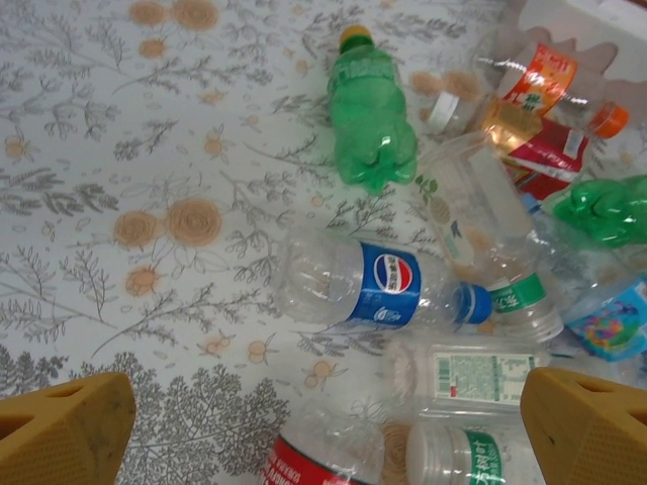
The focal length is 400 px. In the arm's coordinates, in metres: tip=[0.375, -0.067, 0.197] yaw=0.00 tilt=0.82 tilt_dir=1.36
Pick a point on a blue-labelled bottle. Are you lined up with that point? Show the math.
Blue-labelled bottle: pixel (334, 278)
Where the gripper would land if lowered vertically: (267, 391)
Offset right in the picture ≈ 0.034 m
Offset up in the picture ≈ 0.065 m
Picture right, in the arm's axes = (cos(yaw), sin(yaw)) = (cos(0.00), sin(0.00)) = (1.000, 0.000)
Picture up, in the arm's axes = (-sin(yaw), cos(yaw)) = (0.000, 1.000)
Move = offset right · picture right + offset up · picture up = 0.034 · (1.000, 0.000) + 0.065 · (0.000, 1.000) = (0.034, 0.065) m
Target = tip + move = (0.375, -0.067) + (0.034, 0.065) = (0.409, -0.002) m
Distance to move = √(0.034² + 0.065²) = 0.073 m
Lined up (within 0.02 m)? 0.073 ≥ 0.02, so no
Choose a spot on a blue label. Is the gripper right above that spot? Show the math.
Blue label: pixel (389, 297)
Where the gripper would land if lowered vertically: (267, 391)
Offset right in the picture ≈ 0.070 m
Offset up in the picture ≈ 0.055 m
Picture right, in the arm's axes = (cos(yaw), sin(yaw)) = (cos(0.00), sin(0.00)) = (1.000, 0.000)
Picture up, in the arm's axes = (-sin(yaw), cos(yaw)) = (0.000, 1.000)
Move = offset right · picture right + offset up · picture up = 0.070 · (1.000, 0.000) + 0.055 · (0.000, 1.000) = (0.070, 0.055) m
Target = tip + move = (0.375, -0.067) + (0.070, 0.055) = (0.445, -0.012) m
Distance to move = √(0.070² + 0.055²) = 0.089 m
Lined up (within 0.02 m)? 0.089 ≥ 0.02, so no
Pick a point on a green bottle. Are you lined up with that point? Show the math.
Green bottle: pixel (376, 146)
Where the gripper would land if lowered vertically: (267, 391)
Offset right in the picture ≈ 0.065 m
Offset up in the picture ≈ 0.160 m
Picture right, in the arm's axes = (cos(yaw), sin(yaw)) = (cos(0.00), sin(0.00)) = (1.000, 0.000)
Picture up, in the arm's axes = (-sin(yaw), cos(yaw)) = (0.000, 1.000)
Move = offset right · picture right + offset up · picture up = 0.065 · (1.000, 0.000) + 0.160 · (0.000, 1.000) = (0.065, 0.160) m
Target = tip + move = (0.375, -0.067) + (0.065, 0.160) = (0.440, 0.093) m
Distance to move = √(0.065² + 0.160²) = 0.173 m
Lined up (within 0.02 m)? 0.173 ≥ 0.02, so no
